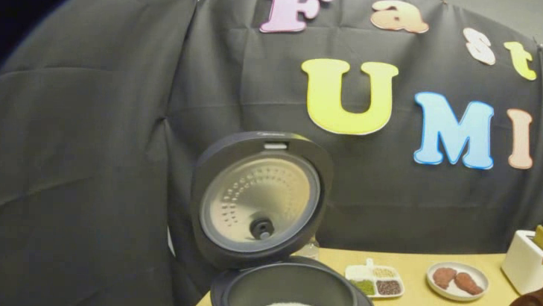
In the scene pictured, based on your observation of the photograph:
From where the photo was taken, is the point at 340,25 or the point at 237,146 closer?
the point at 237,146

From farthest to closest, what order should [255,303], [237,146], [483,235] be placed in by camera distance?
[483,235] > [255,303] > [237,146]

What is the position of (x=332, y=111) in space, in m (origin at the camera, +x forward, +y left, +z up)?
(0.840, -0.214, 0.177)

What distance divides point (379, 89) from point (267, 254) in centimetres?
74.5

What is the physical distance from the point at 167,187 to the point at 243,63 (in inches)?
24.74

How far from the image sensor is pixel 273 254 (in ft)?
1.384

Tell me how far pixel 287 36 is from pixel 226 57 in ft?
0.850

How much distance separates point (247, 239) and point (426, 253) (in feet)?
2.662

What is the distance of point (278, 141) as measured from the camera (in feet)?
1.133

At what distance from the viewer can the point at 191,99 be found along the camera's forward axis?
903 millimetres

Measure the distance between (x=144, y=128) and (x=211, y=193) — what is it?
0.636 meters

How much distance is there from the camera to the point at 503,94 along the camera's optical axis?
65.7 cm

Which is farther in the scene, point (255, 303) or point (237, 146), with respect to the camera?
point (255, 303)

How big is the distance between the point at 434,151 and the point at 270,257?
0.752 meters

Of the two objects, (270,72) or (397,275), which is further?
(270,72)

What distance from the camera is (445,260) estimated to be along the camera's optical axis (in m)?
0.596

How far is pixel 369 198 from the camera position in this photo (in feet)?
2.677

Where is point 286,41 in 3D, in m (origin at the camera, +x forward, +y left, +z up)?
(0.893, -0.035, 0.531)

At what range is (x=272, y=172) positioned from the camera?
38.3 cm

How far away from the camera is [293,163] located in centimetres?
38.2

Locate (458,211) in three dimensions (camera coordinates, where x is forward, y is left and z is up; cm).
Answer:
(71.8, -75.2, -23.2)

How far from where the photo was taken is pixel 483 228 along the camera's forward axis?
677 millimetres

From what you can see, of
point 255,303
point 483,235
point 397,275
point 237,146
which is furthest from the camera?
point 483,235
